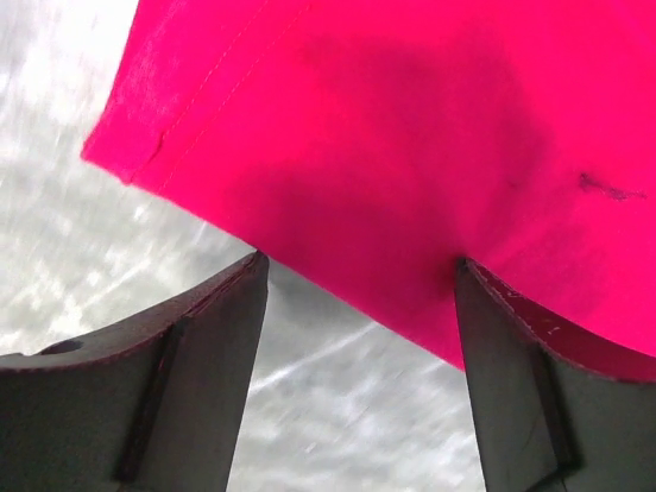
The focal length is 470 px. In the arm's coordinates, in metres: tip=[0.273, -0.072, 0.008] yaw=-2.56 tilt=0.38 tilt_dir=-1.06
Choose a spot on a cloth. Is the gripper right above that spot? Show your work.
Cloth: at (386, 100)
Going straight down, the gripper lands at: (360, 262)
Gap right in the picture ≈ 0.008 m
Gap up in the picture ≈ 0.054 m
Picture right, in the arm's axes = (cos(yaw), sin(yaw)) = (cos(-2.56), sin(-2.56)) = (-0.836, -0.549)
Picture up, in the arm's axes = (-sin(yaw), cos(yaw)) = (0.549, -0.836)
Move = gap right × picture right + gap up × picture up = 0.008 × (-0.836, -0.549) + 0.054 × (0.549, -0.836) = (0.023, -0.050) m
New position = tip + move = (0.273, -0.072) + (0.023, -0.050) = (0.296, -0.122) m
Distance to move = √(0.023² + (-0.050)²) = 0.055 m
Lined up (within 0.02 m)? 0.055 ≥ 0.02, so no
